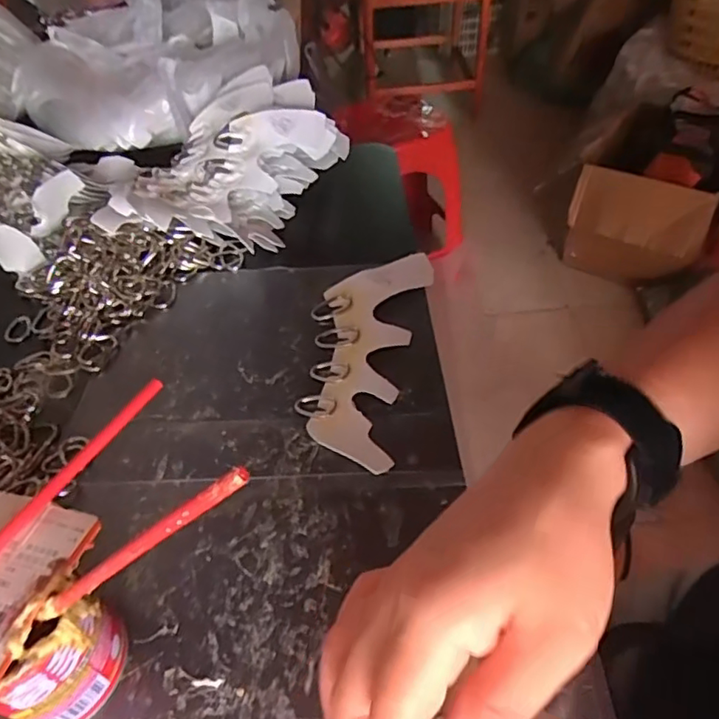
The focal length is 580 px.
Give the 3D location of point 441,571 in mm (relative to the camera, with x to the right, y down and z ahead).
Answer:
(25, 65, 176)

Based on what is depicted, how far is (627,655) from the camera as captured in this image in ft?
1.087

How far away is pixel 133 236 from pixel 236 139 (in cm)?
13.5

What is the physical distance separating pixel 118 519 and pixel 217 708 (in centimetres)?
12.5

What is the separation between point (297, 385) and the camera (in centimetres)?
40.7

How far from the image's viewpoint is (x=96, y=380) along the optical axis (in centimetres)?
42.5

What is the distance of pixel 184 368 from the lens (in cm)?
42.6

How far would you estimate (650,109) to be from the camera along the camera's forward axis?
63.54 inches

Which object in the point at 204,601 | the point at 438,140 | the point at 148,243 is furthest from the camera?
the point at 438,140

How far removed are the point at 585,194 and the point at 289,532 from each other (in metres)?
1.302

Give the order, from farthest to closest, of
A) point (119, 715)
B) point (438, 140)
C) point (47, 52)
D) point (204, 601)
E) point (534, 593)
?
point (438, 140) > point (47, 52) > point (204, 601) > point (119, 715) > point (534, 593)

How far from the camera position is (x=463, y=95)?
7.392 feet

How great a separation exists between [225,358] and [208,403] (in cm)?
4.3

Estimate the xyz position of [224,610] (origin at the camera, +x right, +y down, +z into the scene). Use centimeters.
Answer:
(-7.1, 13.3, 30.4)

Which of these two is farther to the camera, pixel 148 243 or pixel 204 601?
pixel 148 243

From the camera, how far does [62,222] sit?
1.705ft

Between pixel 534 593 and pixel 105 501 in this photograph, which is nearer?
pixel 534 593

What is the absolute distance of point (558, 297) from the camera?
5.264ft

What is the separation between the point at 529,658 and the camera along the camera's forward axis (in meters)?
0.171

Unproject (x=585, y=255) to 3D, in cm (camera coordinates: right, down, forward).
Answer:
(59.5, -27.4, 152.2)

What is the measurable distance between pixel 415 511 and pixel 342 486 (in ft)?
0.151

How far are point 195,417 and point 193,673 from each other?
161 mm

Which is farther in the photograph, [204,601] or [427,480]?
[427,480]
